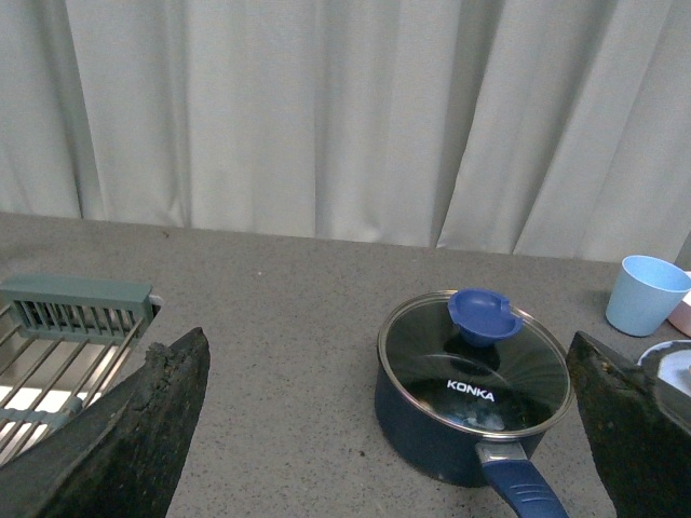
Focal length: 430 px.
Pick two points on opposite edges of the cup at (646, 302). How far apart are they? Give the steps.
Physical size: about 10.5 cm
Endpoints: (635, 336), (661, 260)
Size in pixels = sqrt((661 - 635)^2 + (336 - 260)^2) = 80 px
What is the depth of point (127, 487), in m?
0.069
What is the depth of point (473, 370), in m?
0.359
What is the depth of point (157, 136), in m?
0.636
